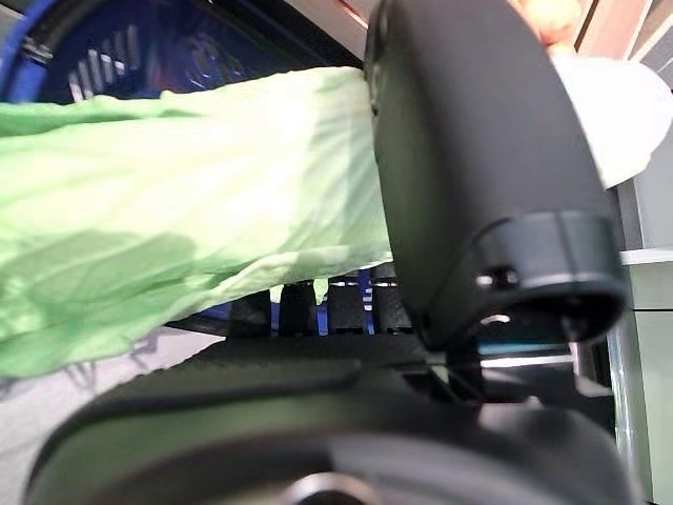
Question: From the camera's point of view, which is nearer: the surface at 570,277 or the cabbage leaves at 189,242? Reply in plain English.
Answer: Of the surface at 570,277 and the cabbage leaves at 189,242, the shallower in depth is the surface at 570,277.

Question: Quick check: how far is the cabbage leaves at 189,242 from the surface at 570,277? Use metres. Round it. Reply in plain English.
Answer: The cabbage leaves at 189,242 and the surface at 570,277 sit about 0.10 m from each other.

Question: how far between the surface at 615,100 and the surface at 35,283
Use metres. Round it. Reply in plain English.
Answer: The straight-line distance between the surface at 615,100 and the surface at 35,283 is 0.21 m.

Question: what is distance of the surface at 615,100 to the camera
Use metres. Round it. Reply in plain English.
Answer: The distance from the camera to the surface at 615,100 is 0.12 m.

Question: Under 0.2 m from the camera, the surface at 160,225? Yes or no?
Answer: yes

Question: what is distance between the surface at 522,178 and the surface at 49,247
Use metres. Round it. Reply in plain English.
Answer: The direct distance between the surface at 522,178 and the surface at 49,247 works out to 0.12 m.

